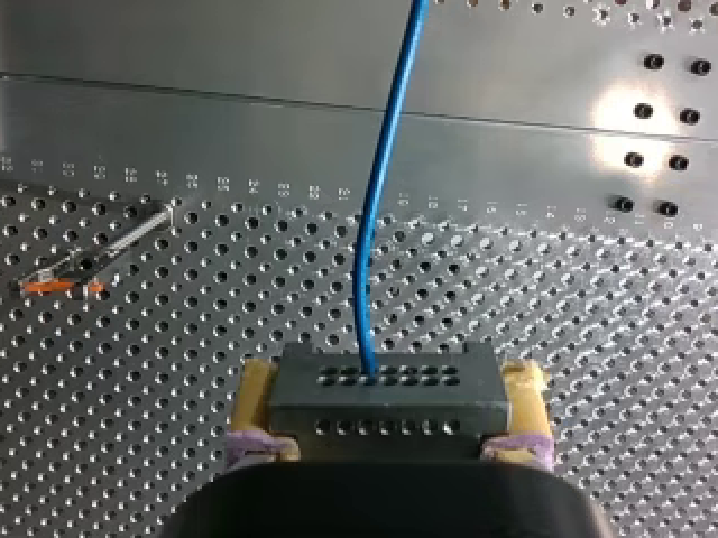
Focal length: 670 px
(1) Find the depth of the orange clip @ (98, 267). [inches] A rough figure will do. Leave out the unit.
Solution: 13
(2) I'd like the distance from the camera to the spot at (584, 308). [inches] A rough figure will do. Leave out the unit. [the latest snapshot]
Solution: 18
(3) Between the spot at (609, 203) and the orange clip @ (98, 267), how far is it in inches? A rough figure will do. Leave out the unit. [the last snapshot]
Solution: 13
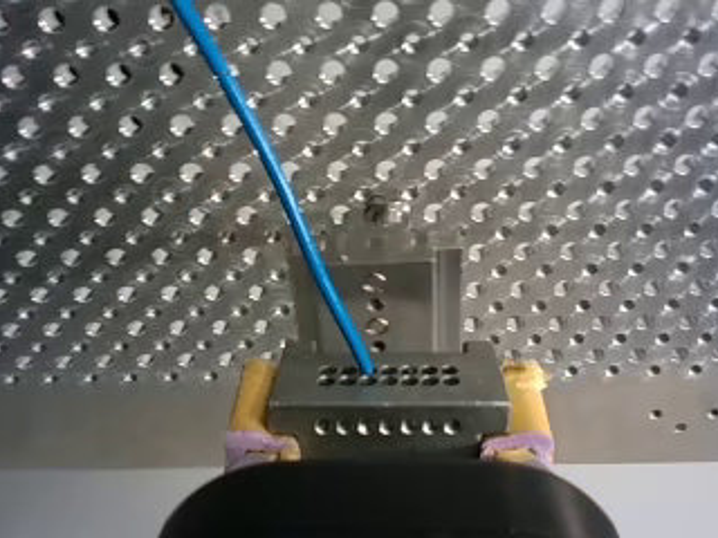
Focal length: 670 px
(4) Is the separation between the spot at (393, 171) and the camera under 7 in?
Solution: nope
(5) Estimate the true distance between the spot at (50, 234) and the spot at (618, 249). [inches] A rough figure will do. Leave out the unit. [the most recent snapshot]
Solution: 10
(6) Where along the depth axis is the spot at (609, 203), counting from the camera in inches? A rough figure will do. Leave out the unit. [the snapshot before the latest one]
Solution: 18
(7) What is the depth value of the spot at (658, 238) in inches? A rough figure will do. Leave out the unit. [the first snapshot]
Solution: 18
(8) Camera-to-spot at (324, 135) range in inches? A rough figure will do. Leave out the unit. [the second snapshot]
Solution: 11
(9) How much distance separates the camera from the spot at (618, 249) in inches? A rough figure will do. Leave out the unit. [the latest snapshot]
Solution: 12
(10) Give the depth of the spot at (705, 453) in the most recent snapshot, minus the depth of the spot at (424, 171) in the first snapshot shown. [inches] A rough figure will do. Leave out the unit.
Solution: -3
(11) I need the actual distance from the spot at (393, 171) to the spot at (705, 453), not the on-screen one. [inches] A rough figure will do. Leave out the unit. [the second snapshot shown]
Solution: 9
